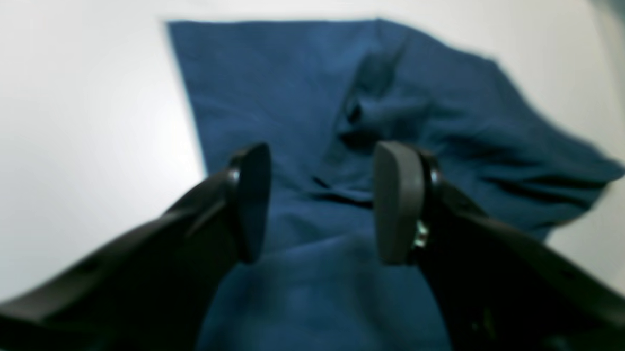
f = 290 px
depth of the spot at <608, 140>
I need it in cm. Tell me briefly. Around 33.5 cm.
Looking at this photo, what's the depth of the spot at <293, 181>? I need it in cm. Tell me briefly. 22.3 cm or so.
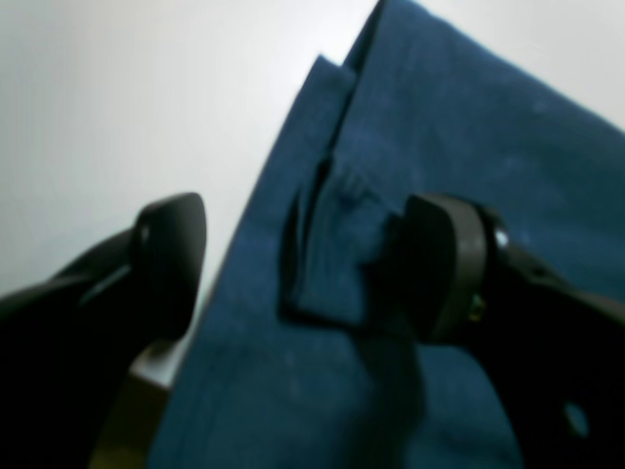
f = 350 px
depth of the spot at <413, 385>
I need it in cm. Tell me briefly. Around 10.9 cm.
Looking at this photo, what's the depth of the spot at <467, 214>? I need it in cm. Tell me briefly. 8.1 cm or so.
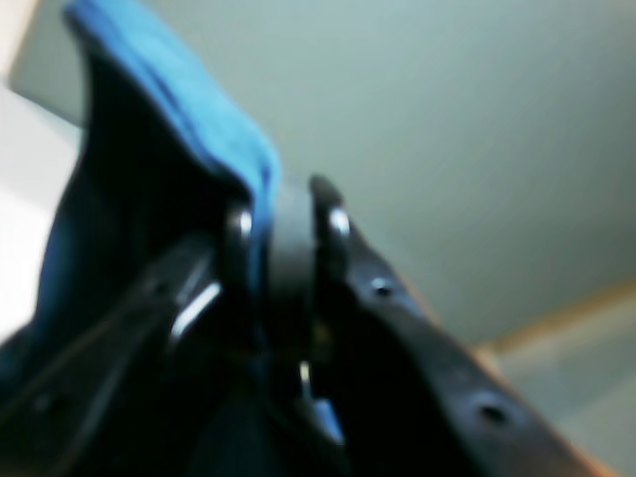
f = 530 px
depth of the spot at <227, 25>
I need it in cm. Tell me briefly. Around 50.4 cm.
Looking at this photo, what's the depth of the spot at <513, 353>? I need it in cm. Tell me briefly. 85.5 cm or so.
